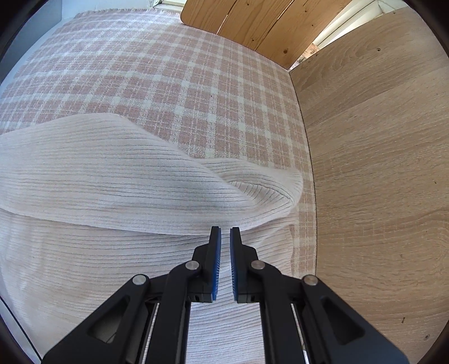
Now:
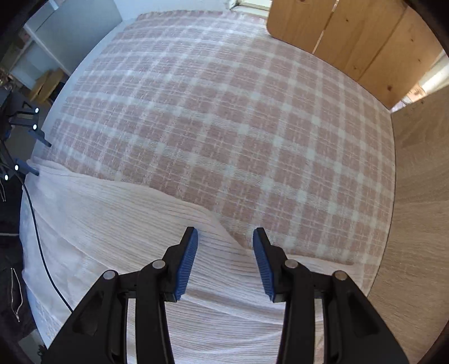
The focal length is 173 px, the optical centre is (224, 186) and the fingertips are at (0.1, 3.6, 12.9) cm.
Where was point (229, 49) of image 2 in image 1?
[149, 33]
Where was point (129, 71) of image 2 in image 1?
[66, 53]
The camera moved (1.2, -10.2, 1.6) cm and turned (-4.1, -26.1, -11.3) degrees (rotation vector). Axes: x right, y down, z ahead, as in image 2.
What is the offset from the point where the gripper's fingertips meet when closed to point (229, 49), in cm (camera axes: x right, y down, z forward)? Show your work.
In image 1: (149, 33)
Lens distortion: too large to triangulate
Estimated depth ≈ 16.7 cm
Right of the camera ≈ 0.6 cm
Down from the camera ≈ -17.3 cm
Offset = (right, down, depth) - fingertips = (0.6, -17.3, 16.7) - (0.1, 3.6, 12.9) = (0.5, -20.9, 3.8) cm
Between the fingers? no
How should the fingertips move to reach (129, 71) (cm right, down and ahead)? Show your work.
In image 1: (66, 53)
Lens distortion: too large to triangulate
Estimated depth ≈ 16.2 cm
Right of the camera ≈ -12.5 cm
Down from the camera ≈ -15.1 cm
Offset = (right, down, depth) - fingertips = (-12.5, -15.1, 16.2) - (0.1, 3.6, 12.9) = (-12.6, -18.7, 3.3) cm
Between the fingers? no
